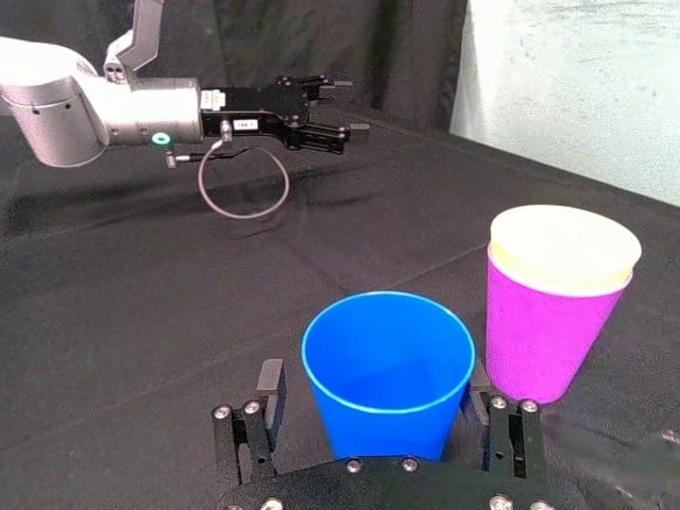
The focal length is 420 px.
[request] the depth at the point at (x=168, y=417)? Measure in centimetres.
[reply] 23 centimetres.
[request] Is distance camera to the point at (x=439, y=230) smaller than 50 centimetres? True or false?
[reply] True.
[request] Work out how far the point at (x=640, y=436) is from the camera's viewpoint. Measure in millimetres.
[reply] 207 millimetres.
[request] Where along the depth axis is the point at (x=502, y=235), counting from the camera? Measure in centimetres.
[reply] 19 centimetres.
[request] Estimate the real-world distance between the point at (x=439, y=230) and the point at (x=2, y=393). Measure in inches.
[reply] 14 inches.
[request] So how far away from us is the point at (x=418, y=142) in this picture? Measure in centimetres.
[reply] 62 centimetres.
